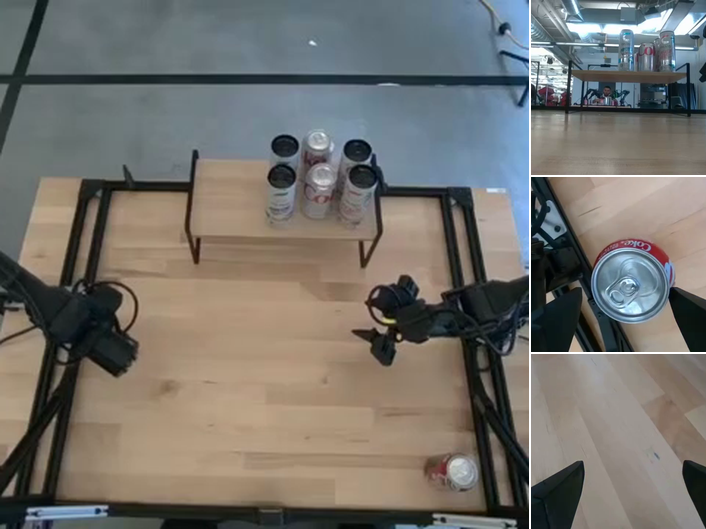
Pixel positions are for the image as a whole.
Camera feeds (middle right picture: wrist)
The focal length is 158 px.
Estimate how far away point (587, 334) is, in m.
0.269
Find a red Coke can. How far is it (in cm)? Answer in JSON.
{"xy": [631, 282], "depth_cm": 10.9}
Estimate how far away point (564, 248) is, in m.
0.211
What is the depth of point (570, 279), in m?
0.204
